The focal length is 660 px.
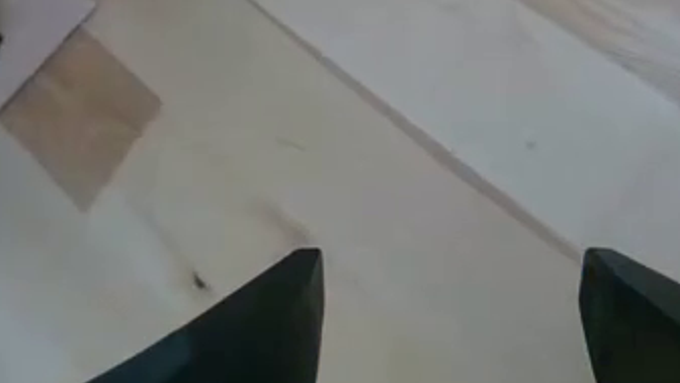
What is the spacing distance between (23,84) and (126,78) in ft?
0.149

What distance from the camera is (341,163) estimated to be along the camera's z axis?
18.9 centimetres

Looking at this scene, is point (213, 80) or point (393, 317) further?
point (213, 80)

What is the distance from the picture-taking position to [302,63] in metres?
0.198

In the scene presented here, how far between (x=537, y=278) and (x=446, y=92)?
0.182 ft

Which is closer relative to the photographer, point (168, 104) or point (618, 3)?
point (618, 3)

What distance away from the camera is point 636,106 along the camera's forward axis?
158 mm

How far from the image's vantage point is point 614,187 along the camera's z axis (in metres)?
0.159

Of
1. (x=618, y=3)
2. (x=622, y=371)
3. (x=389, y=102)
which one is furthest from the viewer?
(x=389, y=102)

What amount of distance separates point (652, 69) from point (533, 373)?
82 millimetres

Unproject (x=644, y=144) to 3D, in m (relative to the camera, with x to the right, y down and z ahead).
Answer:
(0.076, -0.011, 0.157)

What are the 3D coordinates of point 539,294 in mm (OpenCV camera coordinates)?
(51, 26, 163)

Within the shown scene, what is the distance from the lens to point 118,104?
0.224 metres

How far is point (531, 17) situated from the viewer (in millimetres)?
171

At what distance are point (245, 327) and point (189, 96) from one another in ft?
0.486

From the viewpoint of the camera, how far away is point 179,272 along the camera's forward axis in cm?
20.8

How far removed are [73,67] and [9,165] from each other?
4.2cm

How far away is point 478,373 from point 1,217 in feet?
0.570

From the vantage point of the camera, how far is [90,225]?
22.3 centimetres

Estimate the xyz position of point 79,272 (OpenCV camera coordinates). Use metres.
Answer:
(-0.084, 0.026, 0.223)

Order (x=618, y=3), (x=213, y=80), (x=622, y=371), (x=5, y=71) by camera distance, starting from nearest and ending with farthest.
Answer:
(x=622, y=371), (x=618, y=3), (x=213, y=80), (x=5, y=71)

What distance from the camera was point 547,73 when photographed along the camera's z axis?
0.168 metres

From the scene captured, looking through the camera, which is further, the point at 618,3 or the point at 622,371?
the point at 618,3
